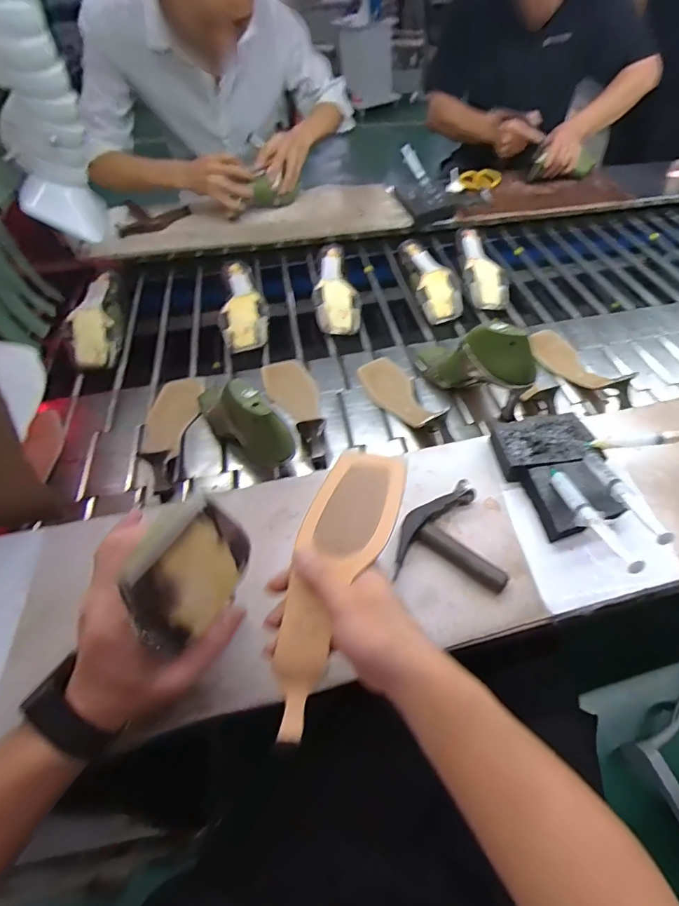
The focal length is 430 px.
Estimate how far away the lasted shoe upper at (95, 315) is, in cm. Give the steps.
Opposite edges: (99, 275), (111, 367)
Actual size: about 17.6 cm
Apparent size = sqrt((111 - 99)^2 + (367 - 275)^2) = 93 px
Depth = focal length * actual size / apparent size = 430 * 17.6 / 93 = 81.4 cm
